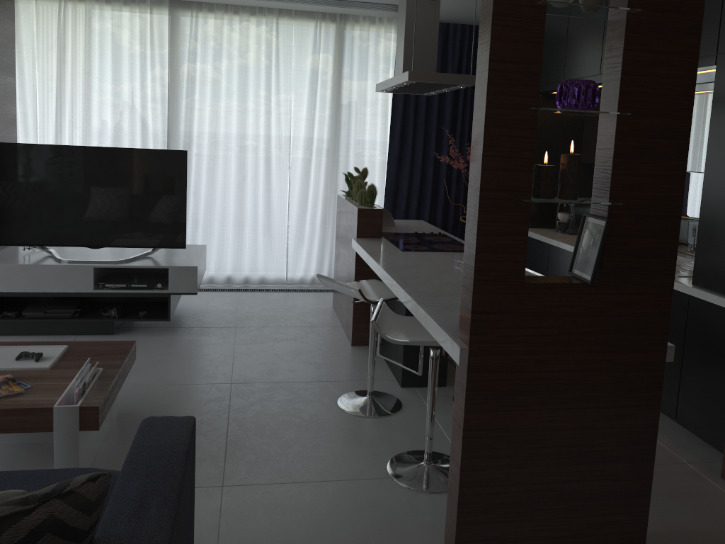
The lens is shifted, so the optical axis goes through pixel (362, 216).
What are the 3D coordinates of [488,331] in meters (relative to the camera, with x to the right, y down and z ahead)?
(0.41, 0.38, 2.05)

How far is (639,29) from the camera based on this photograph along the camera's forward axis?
2012 mm

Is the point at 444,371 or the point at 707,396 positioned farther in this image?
the point at 444,371

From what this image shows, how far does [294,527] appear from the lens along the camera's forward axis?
229cm

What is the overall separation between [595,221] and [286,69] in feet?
13.5

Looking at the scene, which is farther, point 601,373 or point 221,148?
point 221,148

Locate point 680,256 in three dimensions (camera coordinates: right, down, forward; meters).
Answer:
(2.09, 0.26, 4.11)

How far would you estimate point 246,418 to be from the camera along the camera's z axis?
3146 millimetres

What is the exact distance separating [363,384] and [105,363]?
1.46 m

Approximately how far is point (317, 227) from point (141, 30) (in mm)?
2351

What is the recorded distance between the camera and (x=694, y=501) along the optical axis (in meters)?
2.59

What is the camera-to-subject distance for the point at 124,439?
288 centimetres

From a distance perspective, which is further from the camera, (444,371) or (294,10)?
(294,10)

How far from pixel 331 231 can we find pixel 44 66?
2.91m

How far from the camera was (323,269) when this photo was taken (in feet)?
19.7

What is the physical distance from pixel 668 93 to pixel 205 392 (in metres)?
2.70

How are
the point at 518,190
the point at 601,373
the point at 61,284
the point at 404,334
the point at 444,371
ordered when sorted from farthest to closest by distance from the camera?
1. the point at 61,284
2. the point at 444,371
3. the point at 404,334
4. the point at 601,373
5. the point at 518,190

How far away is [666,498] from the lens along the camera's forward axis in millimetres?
2604

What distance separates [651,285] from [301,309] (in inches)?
136

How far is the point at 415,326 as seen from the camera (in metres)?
2.69

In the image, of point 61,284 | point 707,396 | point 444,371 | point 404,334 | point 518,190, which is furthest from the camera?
point 61,284

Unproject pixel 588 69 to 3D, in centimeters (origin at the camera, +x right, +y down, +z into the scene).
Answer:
(153, -100, 426)

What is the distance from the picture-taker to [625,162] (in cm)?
206
